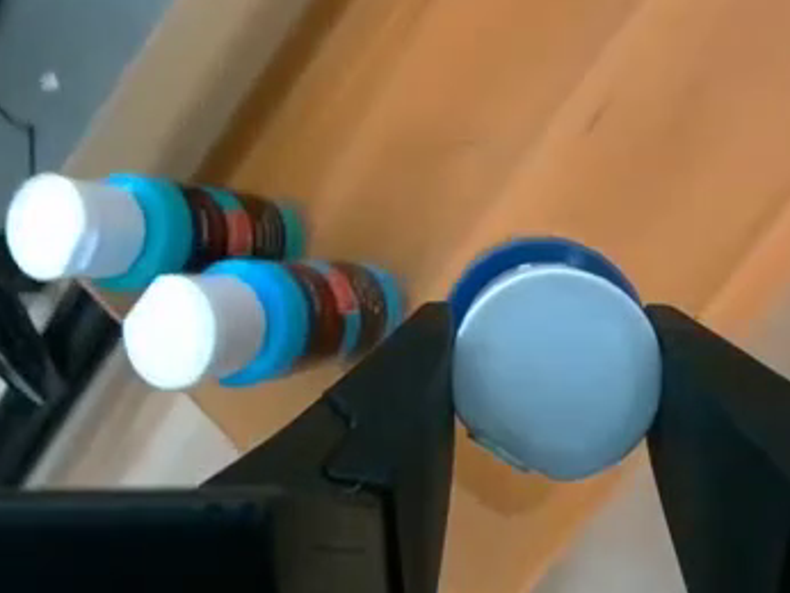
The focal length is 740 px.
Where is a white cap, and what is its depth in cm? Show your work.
Location: (76, 220)
Endpoints: (75, 181), (75, 274)
Span in the image = 274 - 181 = 93 px
True span: about 2.3 cm
Depth = focal length * true span / span in the image = 740 * 2.3 / 93 = 18.3 cm
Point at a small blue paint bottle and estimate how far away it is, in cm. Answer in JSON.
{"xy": [558, 359], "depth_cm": 9.3}
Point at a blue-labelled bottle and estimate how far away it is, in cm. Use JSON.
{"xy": [122, 229], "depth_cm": 19.2}
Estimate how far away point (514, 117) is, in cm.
25.3
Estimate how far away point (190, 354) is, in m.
0.17
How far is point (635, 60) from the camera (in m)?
0.24
